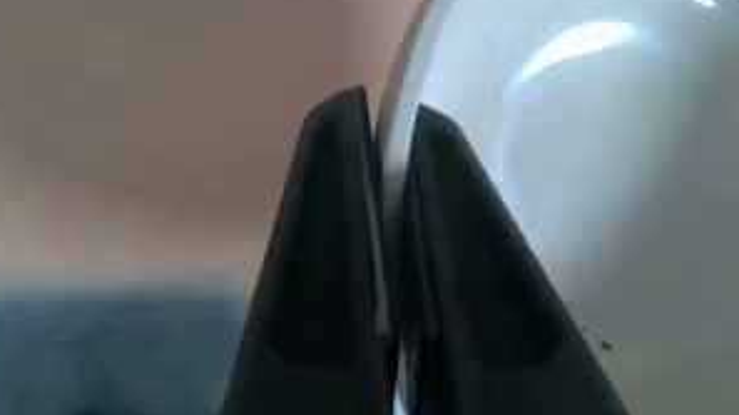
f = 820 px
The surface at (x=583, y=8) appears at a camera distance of 160 millimetres.
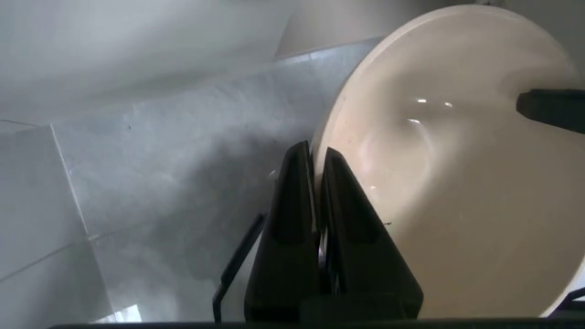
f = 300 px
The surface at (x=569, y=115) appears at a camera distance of 129 millimetres.
